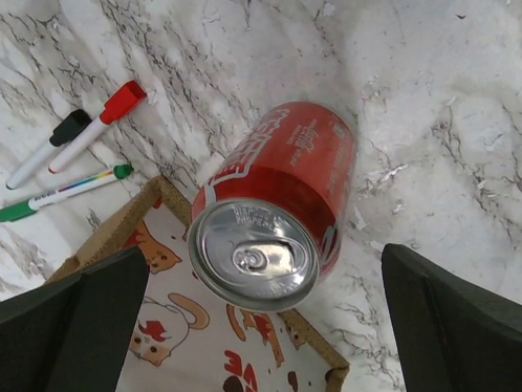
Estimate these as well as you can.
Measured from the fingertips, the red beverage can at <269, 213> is 15mm away.
